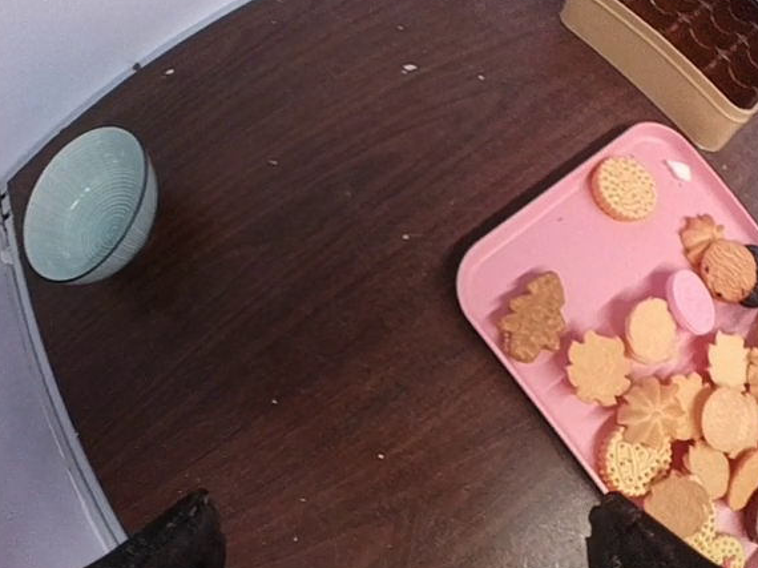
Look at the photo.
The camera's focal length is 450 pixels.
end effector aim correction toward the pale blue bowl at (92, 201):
0.227 metres to the left; 0.036 metres up
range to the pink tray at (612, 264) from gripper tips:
0.232 metres
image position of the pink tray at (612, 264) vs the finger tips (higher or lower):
higher
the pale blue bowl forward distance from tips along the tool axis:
0.205 metres
